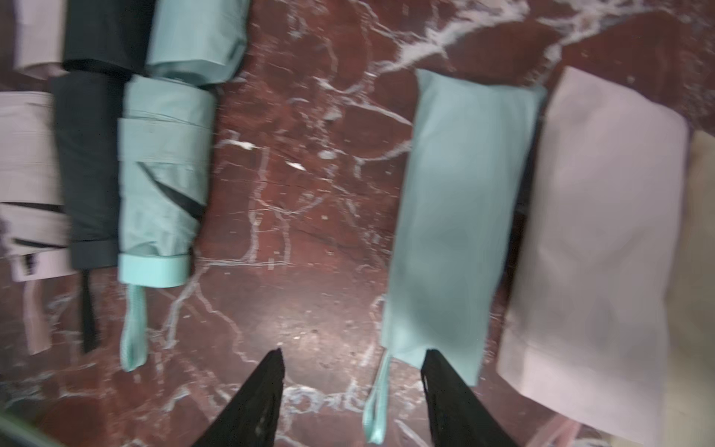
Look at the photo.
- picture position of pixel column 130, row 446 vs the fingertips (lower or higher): lower
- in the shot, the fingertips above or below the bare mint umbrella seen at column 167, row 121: below
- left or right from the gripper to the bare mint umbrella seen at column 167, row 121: left
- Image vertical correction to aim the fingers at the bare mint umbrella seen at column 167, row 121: up
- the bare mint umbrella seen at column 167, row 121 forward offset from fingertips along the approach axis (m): 0.15
